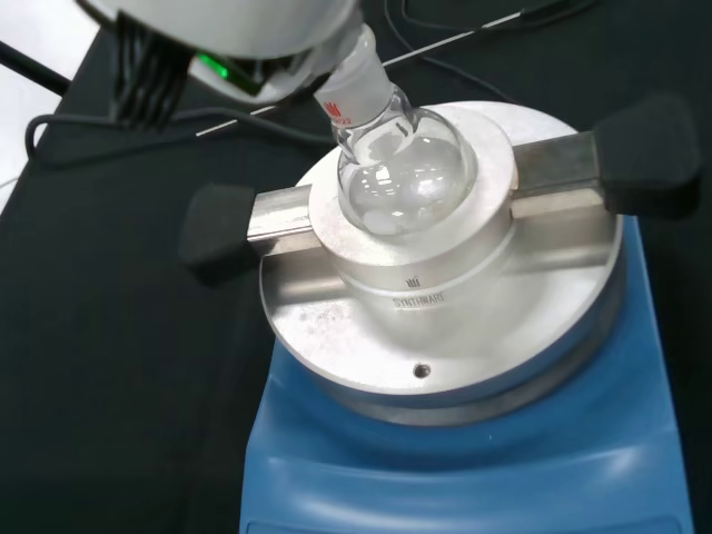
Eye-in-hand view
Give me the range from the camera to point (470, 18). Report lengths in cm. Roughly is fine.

49

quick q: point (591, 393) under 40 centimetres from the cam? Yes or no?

yes

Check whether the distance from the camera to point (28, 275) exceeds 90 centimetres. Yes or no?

no

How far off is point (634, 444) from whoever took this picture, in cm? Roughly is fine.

24

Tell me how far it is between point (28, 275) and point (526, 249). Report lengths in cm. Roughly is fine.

36

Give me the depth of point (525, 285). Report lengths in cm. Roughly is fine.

25

